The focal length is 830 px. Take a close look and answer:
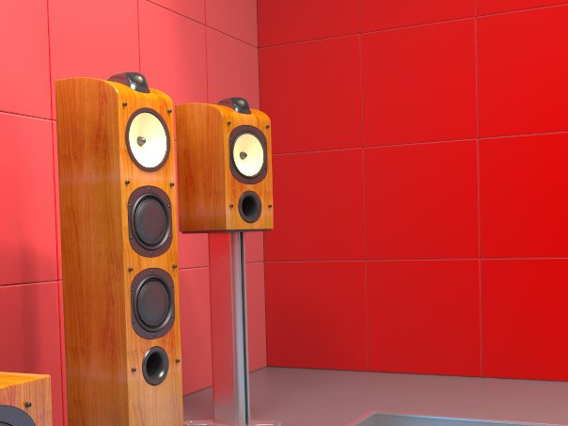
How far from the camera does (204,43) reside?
3.49 m

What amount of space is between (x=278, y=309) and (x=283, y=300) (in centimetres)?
5

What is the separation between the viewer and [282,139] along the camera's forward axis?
391 cm

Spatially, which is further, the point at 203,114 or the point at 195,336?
the point at 195,336

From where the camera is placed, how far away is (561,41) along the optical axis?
3416mm

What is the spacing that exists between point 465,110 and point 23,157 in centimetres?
190

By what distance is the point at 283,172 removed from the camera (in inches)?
154

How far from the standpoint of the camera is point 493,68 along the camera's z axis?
11.6ft

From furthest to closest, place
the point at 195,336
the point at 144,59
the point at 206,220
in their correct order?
the point at 195,336 > the point at 144,59 > the point at 206,220

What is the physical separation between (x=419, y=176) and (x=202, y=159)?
1.34 meters

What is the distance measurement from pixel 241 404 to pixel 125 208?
865mm

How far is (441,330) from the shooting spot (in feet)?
11.8

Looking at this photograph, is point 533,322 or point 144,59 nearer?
point 144,59

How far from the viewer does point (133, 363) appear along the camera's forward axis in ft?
6.68

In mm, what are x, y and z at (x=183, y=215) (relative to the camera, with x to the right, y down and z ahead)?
(-320, 9, 2657)

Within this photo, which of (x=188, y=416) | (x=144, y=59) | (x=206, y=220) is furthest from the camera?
(x=144, y=59)

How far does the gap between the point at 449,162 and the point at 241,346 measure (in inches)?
56.7

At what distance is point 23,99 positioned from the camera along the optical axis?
247cm

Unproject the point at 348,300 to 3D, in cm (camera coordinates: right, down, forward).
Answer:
(29, 40, 376)

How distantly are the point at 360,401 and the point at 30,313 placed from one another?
1.28m

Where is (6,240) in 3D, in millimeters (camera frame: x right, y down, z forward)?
(-802, 78, 2369)

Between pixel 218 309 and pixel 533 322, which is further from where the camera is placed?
pixel 533 322

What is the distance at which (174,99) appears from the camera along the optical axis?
10.7 feet
